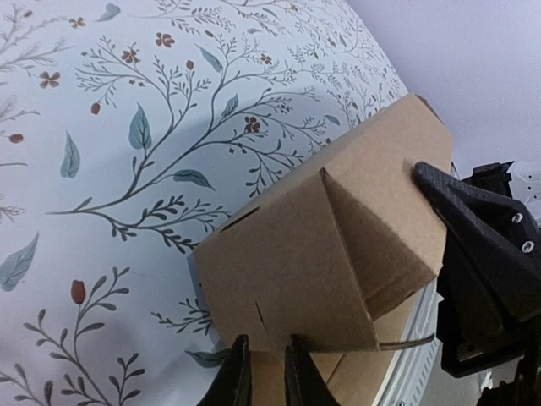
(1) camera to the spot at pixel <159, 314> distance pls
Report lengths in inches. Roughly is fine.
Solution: The camera is 5 in from the spot at pixel <159, 314>.
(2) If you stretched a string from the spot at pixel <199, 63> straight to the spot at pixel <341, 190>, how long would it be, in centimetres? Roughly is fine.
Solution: Around 17 cm.
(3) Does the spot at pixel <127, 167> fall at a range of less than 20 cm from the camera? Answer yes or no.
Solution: yes
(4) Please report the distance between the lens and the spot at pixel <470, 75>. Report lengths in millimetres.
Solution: Maybe 508 mm.
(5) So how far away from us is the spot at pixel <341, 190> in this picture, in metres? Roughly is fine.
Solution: Its depth is about 0.08 m.
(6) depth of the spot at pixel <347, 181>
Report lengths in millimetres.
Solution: 82 mm.
